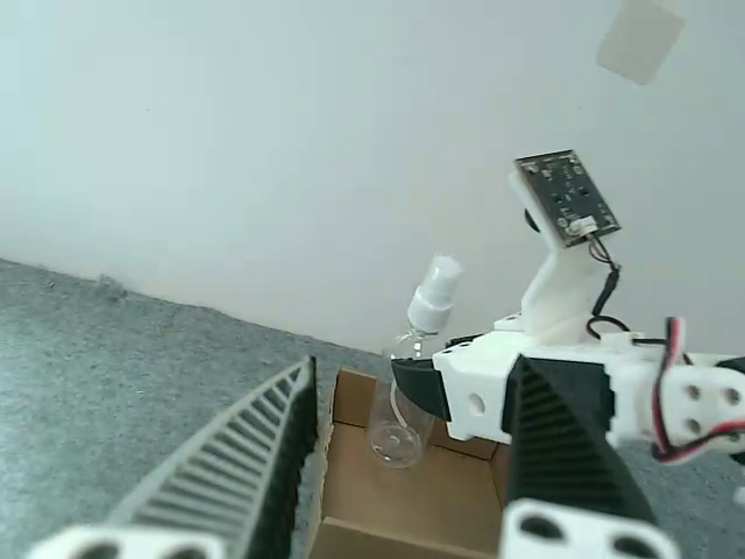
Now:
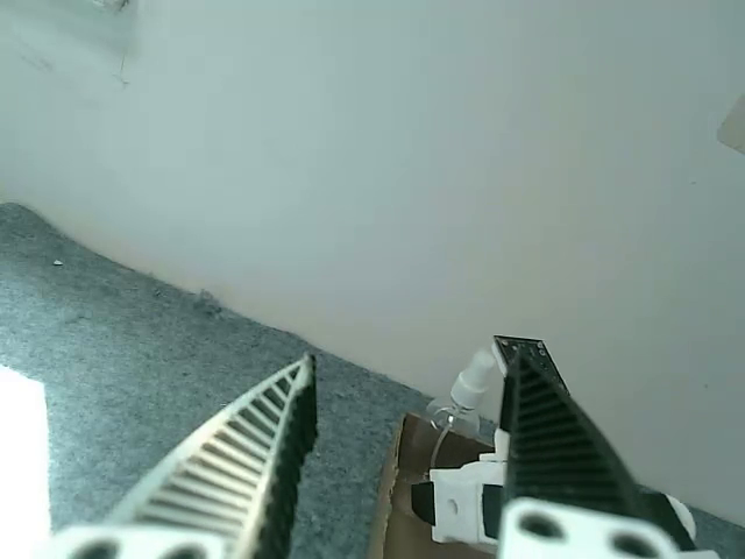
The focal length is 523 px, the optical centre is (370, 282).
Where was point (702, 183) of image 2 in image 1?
[590, 106]
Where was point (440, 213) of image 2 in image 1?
[343, 164]
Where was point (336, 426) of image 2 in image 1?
hidden
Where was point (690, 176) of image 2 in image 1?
[578, 101]
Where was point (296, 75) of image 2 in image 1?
[166, 28]
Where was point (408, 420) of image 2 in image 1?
[341, 376]
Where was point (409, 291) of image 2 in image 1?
[323, 248]
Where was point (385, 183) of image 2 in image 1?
[282, 138]
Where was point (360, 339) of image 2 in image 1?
[280, 304]
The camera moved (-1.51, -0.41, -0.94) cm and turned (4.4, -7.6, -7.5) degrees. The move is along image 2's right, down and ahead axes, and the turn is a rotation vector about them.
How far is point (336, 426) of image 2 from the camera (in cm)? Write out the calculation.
Same point in image 1: hidden, so can't triangulate
Depth by eye ≈ 47.6 cm
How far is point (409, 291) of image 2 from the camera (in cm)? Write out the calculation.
Same point in image 1: (323, 248)
Lens distortion: small
Without the rotation = (323, 248) rotated by (-4.4, 7.6, 7.5) degrees = (395, 287)
Disparity in x = 395 - 409 = -14 px
Pixels from centre = 395 - 370 = 25 px
Depth = (focal length × move right - pixels from centre × move ahead) / disparity = (523 × (-1.51) - 25 × (-0.94)) / (-14) = (-789.73 - (-23.5)) / (-14) = -766.23 / (-14) = 54.7 cm
